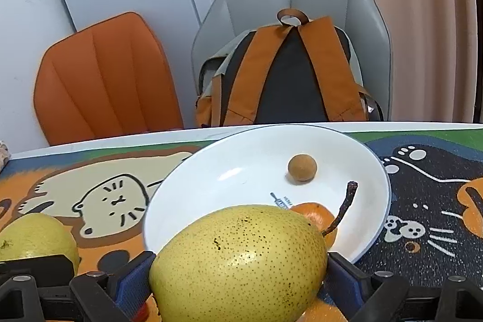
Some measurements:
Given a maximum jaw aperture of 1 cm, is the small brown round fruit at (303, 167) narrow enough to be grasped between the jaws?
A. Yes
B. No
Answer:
B
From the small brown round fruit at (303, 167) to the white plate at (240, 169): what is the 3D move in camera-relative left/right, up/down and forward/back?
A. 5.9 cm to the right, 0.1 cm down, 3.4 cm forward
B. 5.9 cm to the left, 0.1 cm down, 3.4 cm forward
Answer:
B
